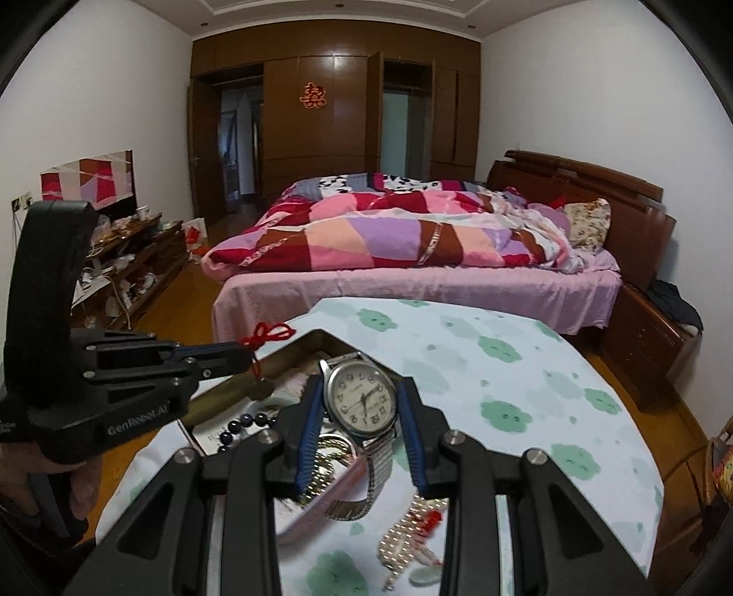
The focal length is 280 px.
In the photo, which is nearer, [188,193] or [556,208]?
[556,208]

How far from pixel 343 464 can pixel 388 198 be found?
1148mm

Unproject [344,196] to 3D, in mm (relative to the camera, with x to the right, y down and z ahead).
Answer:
(-58, -513, 1162)

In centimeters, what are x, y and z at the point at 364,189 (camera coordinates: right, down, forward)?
(4.7, -85.1, 180.0)

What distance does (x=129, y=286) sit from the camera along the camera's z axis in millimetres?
1334

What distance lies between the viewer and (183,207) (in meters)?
2.531

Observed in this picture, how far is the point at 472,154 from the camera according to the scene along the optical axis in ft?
9.585

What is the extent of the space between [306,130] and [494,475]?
3.383 meters

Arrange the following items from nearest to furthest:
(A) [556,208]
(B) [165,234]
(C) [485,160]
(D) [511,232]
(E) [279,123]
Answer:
1. (D) [511,232]
2. (A) [556,208]
3. (B) [165,234]
4. (E) [279,123]
5. (C) [485,160]

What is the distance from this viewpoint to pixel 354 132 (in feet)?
8.931

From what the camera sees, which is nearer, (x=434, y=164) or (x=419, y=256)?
(x=419, y=256)

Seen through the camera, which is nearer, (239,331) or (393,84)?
(239,331)

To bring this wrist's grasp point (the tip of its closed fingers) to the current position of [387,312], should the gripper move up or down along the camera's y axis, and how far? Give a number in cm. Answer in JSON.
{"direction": "up", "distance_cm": 3.8}

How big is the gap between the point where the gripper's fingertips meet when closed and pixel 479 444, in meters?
0.068

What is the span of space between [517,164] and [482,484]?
2853mm

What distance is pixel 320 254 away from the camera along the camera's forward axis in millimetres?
898

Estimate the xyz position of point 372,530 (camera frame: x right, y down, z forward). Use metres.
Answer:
(0.012, 0.177, 0.178)

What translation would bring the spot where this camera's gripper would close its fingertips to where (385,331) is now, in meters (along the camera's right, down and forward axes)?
(0.038, -0.011, 0.272)

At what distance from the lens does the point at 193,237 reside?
2488 mm

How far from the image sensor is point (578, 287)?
3.243ft

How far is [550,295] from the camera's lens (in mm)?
974

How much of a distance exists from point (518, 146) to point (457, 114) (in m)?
0.959

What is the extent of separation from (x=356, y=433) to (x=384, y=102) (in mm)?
4212

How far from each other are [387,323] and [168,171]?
295.6cm

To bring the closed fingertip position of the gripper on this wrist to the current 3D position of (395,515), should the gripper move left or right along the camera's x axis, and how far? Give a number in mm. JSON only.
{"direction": "right", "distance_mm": 30}

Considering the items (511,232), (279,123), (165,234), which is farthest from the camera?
(279,123)

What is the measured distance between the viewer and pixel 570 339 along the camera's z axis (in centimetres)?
119.7
